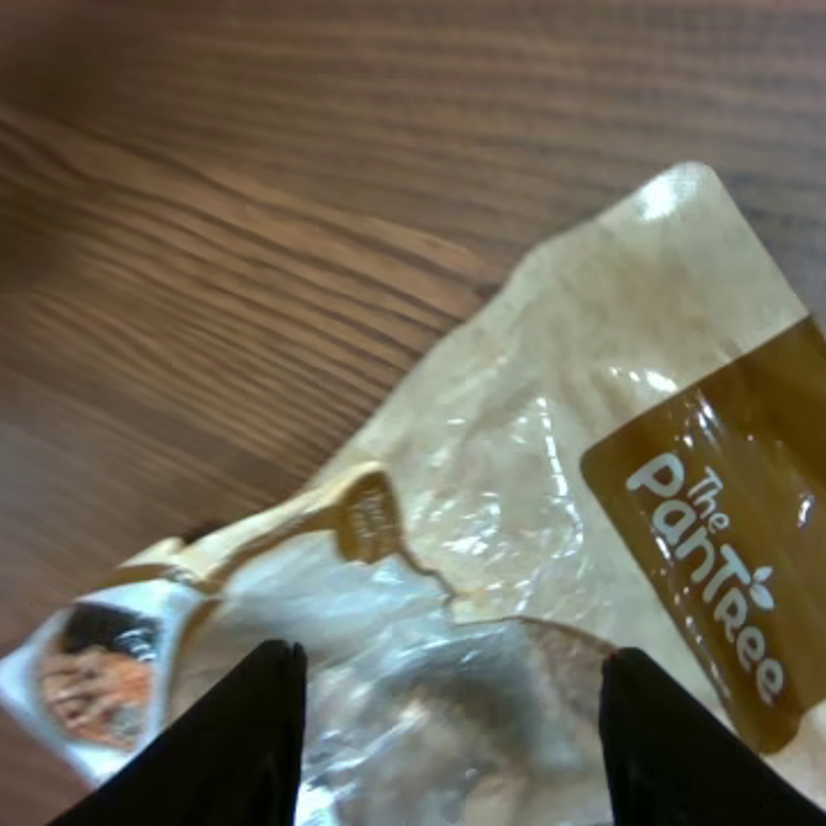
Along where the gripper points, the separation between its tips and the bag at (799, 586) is 6.0 cm.
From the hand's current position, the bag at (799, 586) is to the right.
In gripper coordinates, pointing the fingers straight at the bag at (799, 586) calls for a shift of 7.4 cm right and 3.1 cm down.
